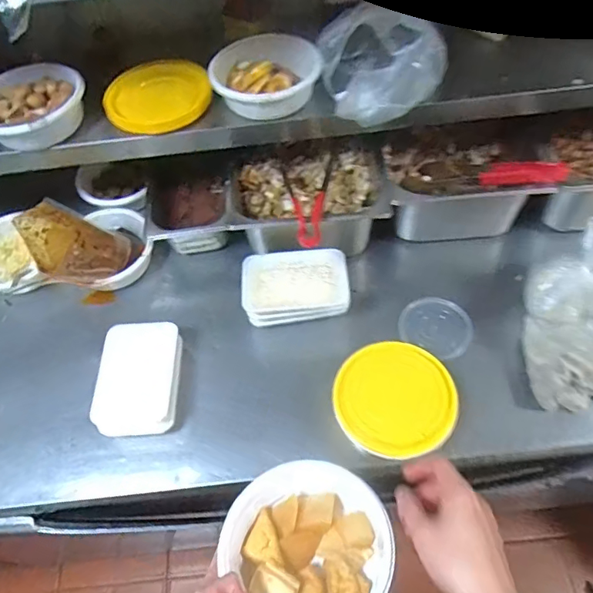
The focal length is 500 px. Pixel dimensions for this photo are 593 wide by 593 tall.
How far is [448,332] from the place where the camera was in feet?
2.71

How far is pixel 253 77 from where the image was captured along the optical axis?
2.569 feet

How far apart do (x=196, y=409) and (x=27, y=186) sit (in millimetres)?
712

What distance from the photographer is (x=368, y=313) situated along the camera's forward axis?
2.900 ft

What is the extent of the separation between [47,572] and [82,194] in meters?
1.00

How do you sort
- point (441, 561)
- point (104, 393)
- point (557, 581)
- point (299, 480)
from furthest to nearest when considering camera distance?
point (557, 581)
point (104, 393)
point (299, 480)
point (441, 561)

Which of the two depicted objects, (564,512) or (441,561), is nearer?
(441,561)

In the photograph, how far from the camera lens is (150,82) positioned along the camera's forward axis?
83.4 centimetres

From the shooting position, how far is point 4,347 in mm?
913

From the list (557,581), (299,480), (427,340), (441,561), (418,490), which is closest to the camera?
(441,561)

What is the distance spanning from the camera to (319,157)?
3.171ft

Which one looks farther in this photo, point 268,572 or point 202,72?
point 202,72

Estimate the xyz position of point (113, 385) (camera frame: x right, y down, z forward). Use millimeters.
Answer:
(-274, 133, 751)

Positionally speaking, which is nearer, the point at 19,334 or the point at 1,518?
the point at 1,518

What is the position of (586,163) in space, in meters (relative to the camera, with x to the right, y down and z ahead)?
(0.552, -0.253, 0.955)

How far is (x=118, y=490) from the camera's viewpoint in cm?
73.0

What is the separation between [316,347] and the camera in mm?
860

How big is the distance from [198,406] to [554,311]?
0.55m

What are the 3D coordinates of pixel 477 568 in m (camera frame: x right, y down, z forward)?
(0.143, 0.215, 0.396)

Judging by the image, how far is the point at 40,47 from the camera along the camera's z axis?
0.89m

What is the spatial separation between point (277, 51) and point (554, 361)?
25.82 inches

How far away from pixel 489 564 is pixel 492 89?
0.75 metres

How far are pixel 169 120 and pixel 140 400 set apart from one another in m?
0.46
